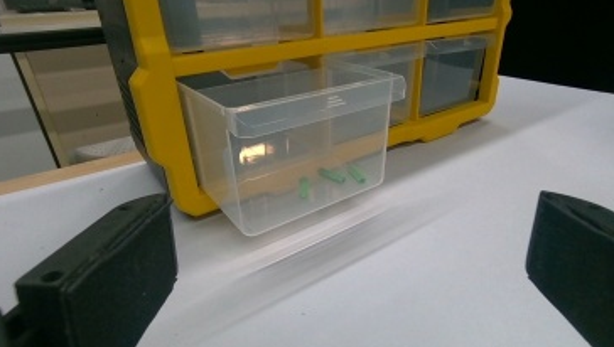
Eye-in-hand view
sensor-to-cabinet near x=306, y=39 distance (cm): 28
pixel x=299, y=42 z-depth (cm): 28
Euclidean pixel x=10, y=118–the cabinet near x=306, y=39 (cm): 117
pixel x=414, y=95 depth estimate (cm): 38
